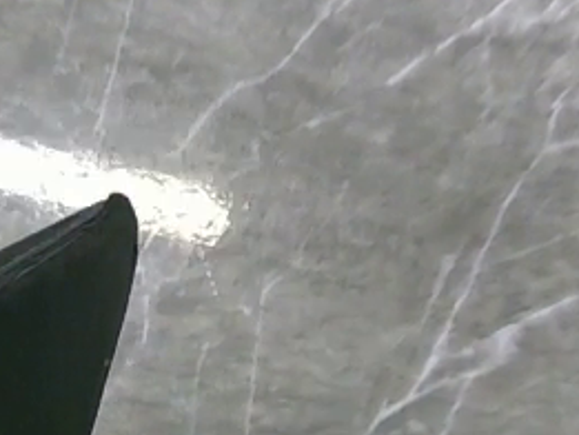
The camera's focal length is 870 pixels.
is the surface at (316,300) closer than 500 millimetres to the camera yes
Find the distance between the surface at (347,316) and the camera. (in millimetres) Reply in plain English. Seen from the camera, the surface at (347,316) lies at a depth of 391 millimetres.
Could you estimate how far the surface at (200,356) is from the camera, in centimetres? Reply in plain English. The surface at (200,356) has a depth from the camera of 38.2 centimetres.
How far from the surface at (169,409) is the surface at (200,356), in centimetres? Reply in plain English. From the surface at (200,356) to the surface at (169,409) it is 2.4 centimetres.
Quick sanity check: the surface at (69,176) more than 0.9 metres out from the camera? no
